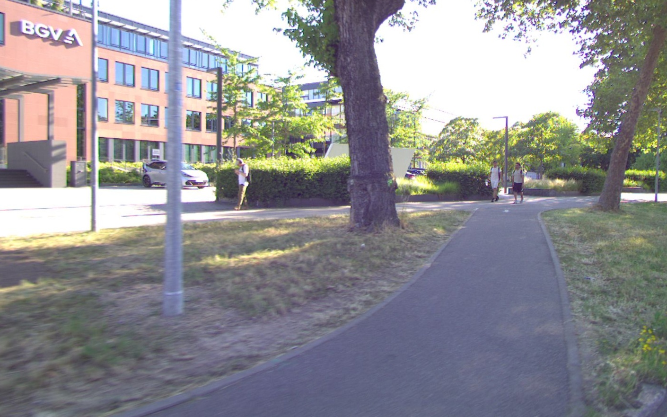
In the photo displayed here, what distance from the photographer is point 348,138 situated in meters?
9.78

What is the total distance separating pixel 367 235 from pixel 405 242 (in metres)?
0.73

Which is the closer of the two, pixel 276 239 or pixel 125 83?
pixel 276 239

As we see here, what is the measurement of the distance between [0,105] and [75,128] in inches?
202

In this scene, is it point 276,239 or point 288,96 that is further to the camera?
point 288,96

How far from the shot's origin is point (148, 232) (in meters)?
9.16

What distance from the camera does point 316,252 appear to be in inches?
290

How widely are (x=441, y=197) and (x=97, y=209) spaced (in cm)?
1338

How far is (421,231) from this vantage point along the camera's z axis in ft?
31.0

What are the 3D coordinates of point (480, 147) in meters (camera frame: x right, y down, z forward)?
(16.09, -6.40, 50.11)

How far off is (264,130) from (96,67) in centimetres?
2063

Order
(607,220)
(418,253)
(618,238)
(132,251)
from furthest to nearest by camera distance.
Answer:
(607,220)
(618,238)
(418,253)
(132,251)

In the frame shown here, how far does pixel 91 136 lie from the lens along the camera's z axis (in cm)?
4708

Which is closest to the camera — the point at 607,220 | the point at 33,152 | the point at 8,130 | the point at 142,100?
the point at 607,220

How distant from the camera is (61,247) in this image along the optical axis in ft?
25.1

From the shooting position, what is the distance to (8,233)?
869 centimetres

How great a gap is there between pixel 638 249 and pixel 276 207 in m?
9.83

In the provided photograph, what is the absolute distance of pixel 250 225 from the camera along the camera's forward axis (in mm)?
10406

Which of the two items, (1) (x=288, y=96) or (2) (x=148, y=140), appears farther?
(2) (x=148, y=140)

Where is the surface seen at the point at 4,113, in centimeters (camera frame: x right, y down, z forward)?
(-2348, -659, 3468)

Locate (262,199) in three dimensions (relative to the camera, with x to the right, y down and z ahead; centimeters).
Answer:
(-228, -28, 1541)

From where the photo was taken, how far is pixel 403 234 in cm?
897

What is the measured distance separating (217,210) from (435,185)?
34.6 feet
